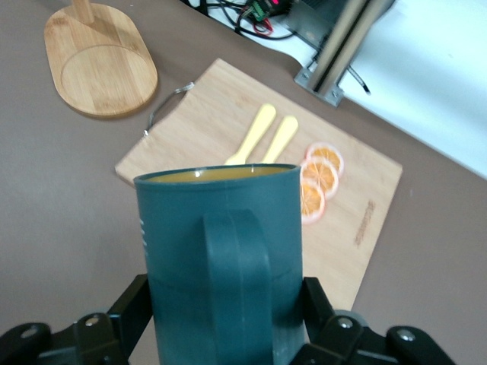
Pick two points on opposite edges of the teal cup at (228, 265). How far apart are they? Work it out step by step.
Actual size ~ 6.4 cm
Endpoints: (146, 268), (302, 263)
Apparent size = sqrt((302 - 146)**2 + (268 - 263)**2) = 156 px
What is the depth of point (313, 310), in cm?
12.7
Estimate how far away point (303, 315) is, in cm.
14.4
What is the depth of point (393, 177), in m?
0.430
